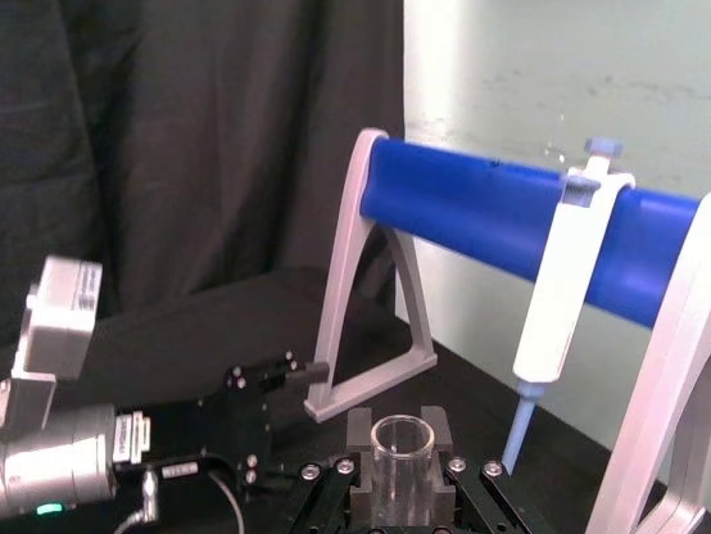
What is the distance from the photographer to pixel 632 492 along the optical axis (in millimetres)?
271

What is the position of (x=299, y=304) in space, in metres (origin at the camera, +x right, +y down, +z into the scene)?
(-0.081, 0.055, 0.740)

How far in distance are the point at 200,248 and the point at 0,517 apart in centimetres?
51.7

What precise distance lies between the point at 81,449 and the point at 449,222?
281 mm

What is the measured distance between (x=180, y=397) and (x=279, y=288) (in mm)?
264

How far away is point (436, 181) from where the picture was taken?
382 millimetres

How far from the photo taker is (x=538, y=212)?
317mm

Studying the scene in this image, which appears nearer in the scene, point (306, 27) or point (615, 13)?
point (615, 13)

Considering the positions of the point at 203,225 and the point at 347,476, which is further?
the point at 203,225

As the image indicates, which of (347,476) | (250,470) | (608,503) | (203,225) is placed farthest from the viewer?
(203,225)

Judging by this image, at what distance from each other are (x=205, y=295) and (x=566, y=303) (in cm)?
60.4

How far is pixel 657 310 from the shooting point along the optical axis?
26.1 centimetres

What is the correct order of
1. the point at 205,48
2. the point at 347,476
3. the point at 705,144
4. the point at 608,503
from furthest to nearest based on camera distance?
the point at 205,48 → the point at 705,144 → the point at 608,503 → the point at 347,476

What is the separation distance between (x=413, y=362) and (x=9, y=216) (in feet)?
1.776

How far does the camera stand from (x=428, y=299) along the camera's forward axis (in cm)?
114.4

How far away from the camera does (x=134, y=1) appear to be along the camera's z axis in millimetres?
639

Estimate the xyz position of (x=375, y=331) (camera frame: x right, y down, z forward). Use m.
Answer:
(0.026, 0.084, 0.661)

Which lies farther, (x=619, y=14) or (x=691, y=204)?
(x=619, y=14)

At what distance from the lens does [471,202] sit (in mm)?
358

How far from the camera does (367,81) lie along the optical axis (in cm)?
80.1

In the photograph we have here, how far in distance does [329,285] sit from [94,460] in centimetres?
24.4

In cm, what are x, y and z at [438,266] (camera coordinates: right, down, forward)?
(17.6, -0.2, 107.8)

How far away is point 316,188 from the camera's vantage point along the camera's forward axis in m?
0.838
